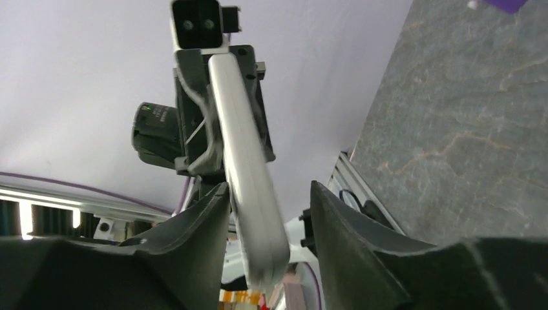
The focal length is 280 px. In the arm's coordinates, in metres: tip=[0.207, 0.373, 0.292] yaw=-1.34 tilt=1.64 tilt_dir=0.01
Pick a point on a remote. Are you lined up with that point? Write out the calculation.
Remote: at (249, 174)
Going straight down, the gripper lands: right of the picture
Offset right in the picture: about 0.024 m, ignoring height (the point only appears left of the landing spot because of the viewpoint)
Offset up in the picture: about -0.021 m
Picture right, in the arm's axes = (cos(yaw), sin(yaw)) = (cos(-1.34), sin(-1.34)) = (0.229, -0.973)
Picture up, in the arm's axes = (-sin(yaw), cos(yaw)) = (0.973, 0.229)
Move = offset right * picture right + offset up * picture up = 0.024 * (0.229, -0.973) + (-0.021) * (0.973, 0.229) = (-0.015, -0.028) m
New position = tip + move = (0.207, 0.373) + (-0.015, -0.028) = (0.192, 0.345) m
Distance to move = sqrt((-0.015)^2 + (-0.028)^2) = 0.032 m
Lined up (within 0.02 m)? 0.032 >= 0.02, so no
